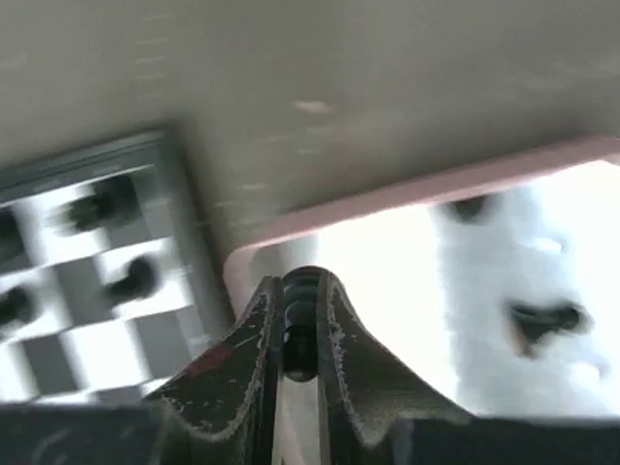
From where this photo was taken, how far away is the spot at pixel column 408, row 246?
The depth is 28.3 centimeters.

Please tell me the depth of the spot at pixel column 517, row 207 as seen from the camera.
26.7 centimeters or so.

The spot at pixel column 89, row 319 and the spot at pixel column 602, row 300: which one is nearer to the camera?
The spot at pixel column 602, row 300 is nearer.

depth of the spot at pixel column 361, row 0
Roughly 26.2 centimeters.

